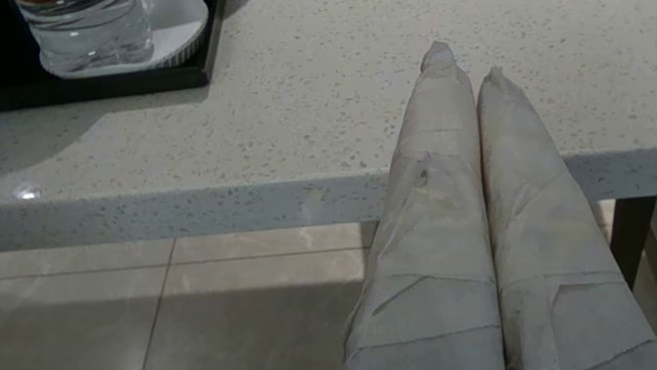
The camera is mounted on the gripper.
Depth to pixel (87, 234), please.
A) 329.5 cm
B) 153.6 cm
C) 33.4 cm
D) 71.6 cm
C) 33.4 cm
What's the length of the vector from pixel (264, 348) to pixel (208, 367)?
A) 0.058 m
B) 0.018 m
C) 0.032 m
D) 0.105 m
D) 0.105 m
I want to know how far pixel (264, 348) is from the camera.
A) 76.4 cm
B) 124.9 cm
B) 124.9 cm
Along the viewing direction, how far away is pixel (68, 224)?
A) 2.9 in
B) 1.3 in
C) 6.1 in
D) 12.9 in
D) 12.9 in
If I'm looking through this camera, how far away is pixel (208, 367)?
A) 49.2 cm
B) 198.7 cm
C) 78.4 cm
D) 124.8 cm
D) 124.8 cm
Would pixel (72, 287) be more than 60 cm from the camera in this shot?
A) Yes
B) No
A) Yes
